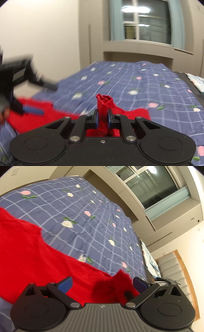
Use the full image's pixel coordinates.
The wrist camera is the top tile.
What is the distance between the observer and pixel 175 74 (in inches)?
27.97

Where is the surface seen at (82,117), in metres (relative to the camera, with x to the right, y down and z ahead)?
(-0.021, 0.029, 0.091)

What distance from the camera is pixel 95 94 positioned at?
47.7cm

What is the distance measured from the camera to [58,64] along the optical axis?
1439 millimetres

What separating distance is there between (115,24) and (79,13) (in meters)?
0.817

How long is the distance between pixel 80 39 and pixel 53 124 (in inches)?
80.16

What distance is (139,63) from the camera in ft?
3.667

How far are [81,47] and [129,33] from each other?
3.906 feet

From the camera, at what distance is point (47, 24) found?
1010mm

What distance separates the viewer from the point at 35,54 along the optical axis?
38.67 inches

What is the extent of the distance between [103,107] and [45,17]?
62.43 inches

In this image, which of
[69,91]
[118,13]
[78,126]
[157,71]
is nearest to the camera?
[78,126]

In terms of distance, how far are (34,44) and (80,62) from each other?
1137 millimetres

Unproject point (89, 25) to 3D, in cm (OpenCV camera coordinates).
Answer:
(-27.2, -122.6, 157.8)

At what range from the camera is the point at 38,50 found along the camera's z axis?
3.317 ft

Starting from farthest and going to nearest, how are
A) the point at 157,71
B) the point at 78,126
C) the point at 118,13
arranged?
the point at 118,13 → the point at 157,71 → the point at 78,126

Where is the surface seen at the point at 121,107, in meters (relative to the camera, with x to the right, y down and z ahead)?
(0.074, 0.078, 0.380)

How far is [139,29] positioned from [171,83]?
76.79 inches

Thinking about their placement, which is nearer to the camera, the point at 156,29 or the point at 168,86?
the point at 168,86

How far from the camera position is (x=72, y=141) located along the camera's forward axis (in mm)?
53

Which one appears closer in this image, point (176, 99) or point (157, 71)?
point (176, 99)

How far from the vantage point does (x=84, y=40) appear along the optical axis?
5.729ft

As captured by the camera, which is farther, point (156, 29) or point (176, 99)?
point (156, 29)
